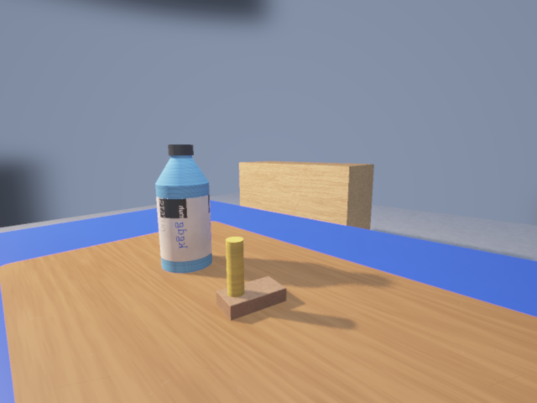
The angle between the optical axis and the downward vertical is 80 deg.
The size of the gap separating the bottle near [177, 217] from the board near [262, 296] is 3 inches.
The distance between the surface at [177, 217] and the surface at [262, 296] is 6 inches.
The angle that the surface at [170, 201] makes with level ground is 89 deg.
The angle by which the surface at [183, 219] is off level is 90 deg.
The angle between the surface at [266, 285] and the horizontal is 0 deg.
